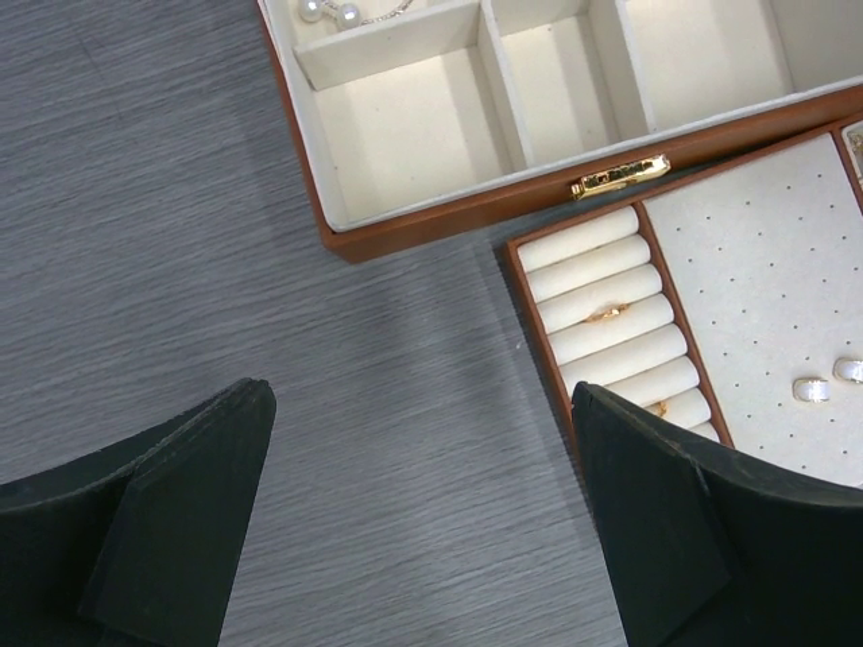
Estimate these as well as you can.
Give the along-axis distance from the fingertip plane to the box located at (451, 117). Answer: I'd say 15.4 centimetres.
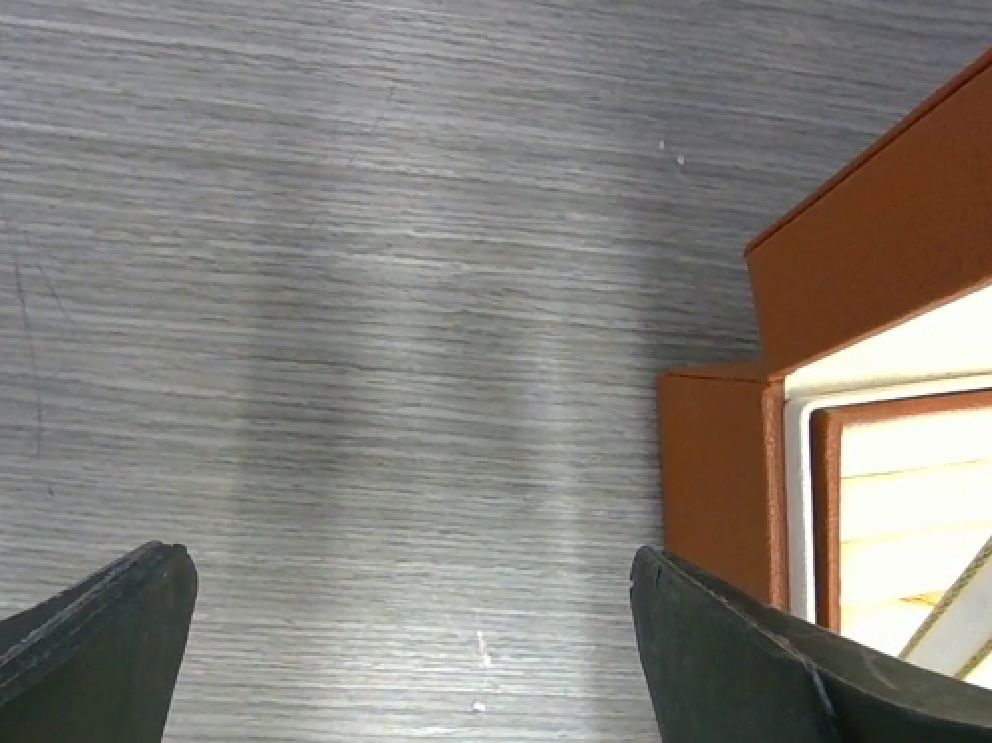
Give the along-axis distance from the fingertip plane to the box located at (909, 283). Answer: I'd say 1.5 centimetres.
